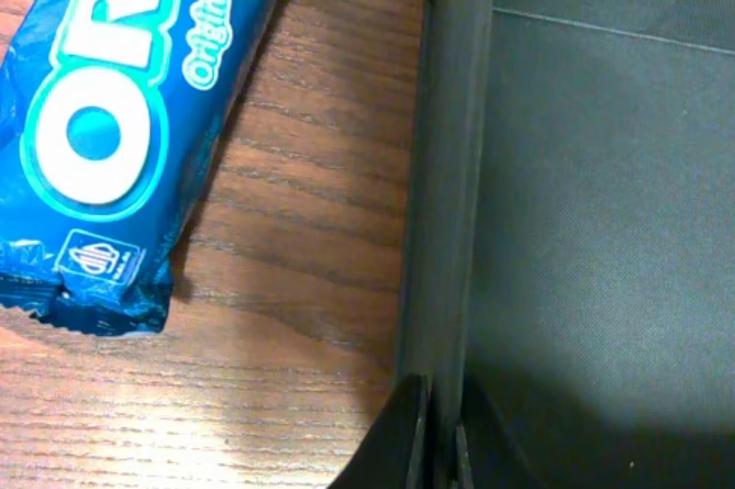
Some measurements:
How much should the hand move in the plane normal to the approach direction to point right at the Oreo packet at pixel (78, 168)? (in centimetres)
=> About 7.7 centimetres to the left and 3.7 centimetres up.
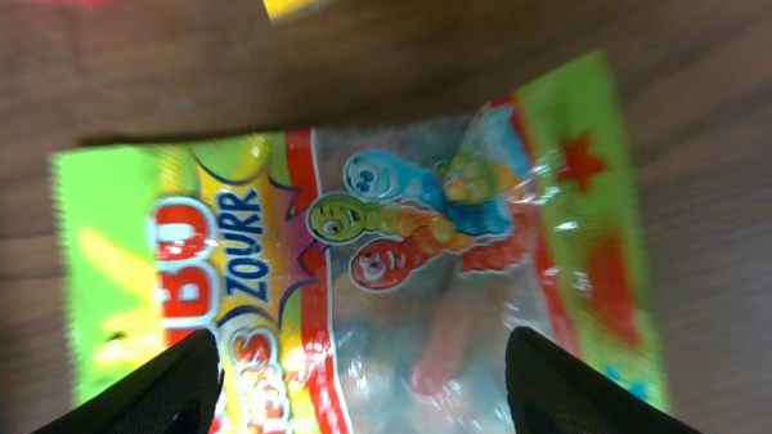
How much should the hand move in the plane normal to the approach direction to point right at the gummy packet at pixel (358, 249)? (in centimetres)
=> About 0.0 centimetres to the right and 0.6 centimetres up.
